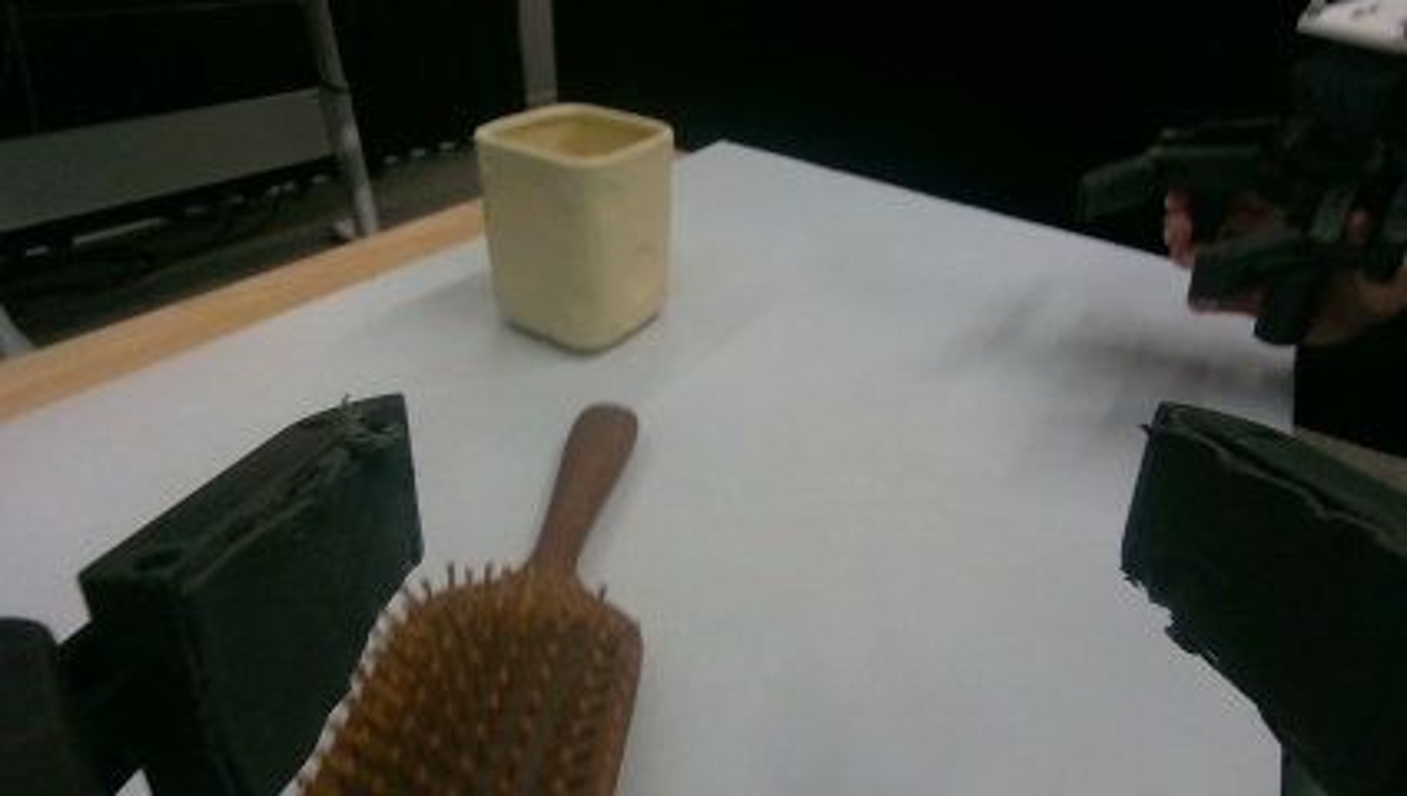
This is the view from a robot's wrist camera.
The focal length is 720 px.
Question: Ignore everything else; how wide is the cream square cup? No need to be exact. Spell it out.
Answer: four inches

Question: What's the z-distance of the handle at (598,449) from the camera? No need to be exact. Spell it out.
Answer: twelve inches

Question: For the cream square cup and the hairbrush at (489,698), which is farther from the camera?
Answer: the cream square cup

Question: Along its longest axis, how long is the cream square cup? No need to be exact. Spell it out.
Answer: five inches

